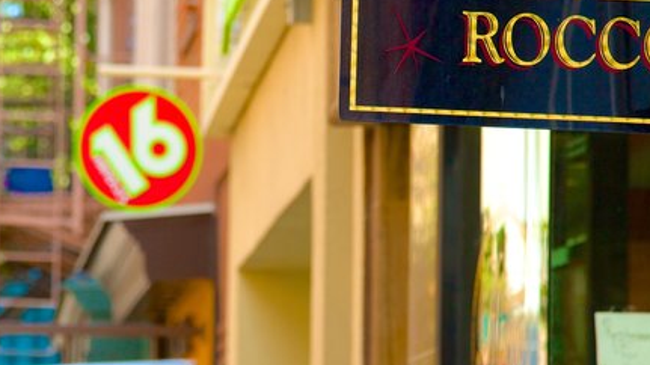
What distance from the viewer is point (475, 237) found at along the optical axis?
809 centimetres

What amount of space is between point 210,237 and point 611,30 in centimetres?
1254

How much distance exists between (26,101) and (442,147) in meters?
14.7

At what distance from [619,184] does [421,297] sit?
1670 mm

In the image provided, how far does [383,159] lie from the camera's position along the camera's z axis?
961 centimetres

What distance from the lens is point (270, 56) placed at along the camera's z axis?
13.0m

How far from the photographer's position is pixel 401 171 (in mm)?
9615

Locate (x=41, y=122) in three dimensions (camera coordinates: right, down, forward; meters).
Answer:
(-2.85, -0.60, 22.56)

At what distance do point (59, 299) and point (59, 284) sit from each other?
76.1 inches

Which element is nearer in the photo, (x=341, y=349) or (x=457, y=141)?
(x=457, y=141)

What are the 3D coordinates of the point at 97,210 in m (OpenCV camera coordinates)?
(-2.30, 0.28, 22.61)

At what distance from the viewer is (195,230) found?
674 inches

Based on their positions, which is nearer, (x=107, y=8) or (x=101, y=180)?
(x=101, y=180)

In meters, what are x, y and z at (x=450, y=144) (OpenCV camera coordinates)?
(0.46, -0.14, 8.23)

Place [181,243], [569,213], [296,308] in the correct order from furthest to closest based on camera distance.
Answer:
1. [181,243]
2. [296,308]
3. [569,213]

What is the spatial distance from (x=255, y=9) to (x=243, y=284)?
300cm

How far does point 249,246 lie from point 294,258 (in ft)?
0.98

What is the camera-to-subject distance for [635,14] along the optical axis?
4.72 m

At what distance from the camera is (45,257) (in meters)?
23.2

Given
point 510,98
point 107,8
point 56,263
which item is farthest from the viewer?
point 107,8

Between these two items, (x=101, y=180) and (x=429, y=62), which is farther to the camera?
(x=101, y=180)

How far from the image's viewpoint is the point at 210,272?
1711 centimetres

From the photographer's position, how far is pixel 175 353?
20733 mm
